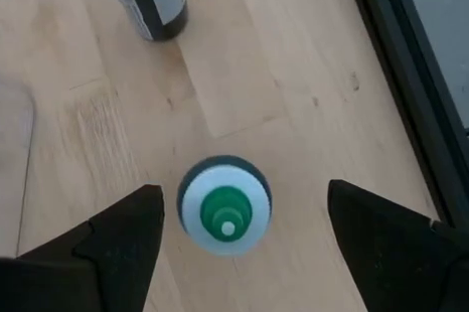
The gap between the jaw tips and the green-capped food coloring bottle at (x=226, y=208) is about 1.9cm.
